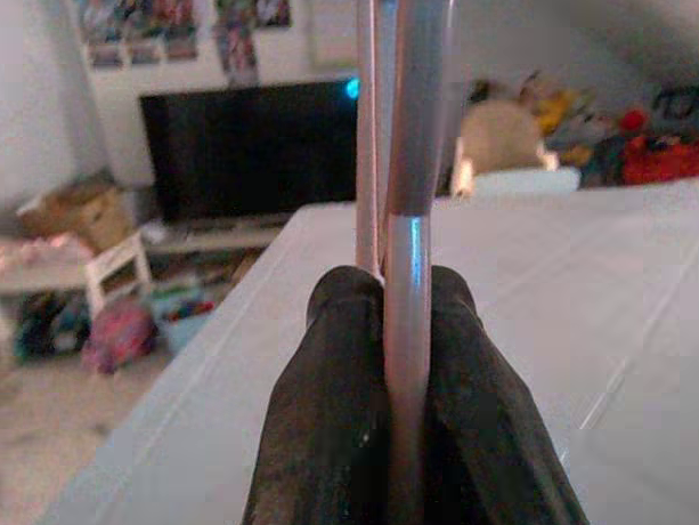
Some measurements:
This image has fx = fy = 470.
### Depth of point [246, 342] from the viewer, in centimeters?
35.9 cm

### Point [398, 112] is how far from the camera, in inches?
2.5 in

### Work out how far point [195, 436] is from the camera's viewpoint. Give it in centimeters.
25.7 cm

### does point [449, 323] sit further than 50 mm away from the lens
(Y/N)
Y

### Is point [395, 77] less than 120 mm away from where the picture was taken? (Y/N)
Y

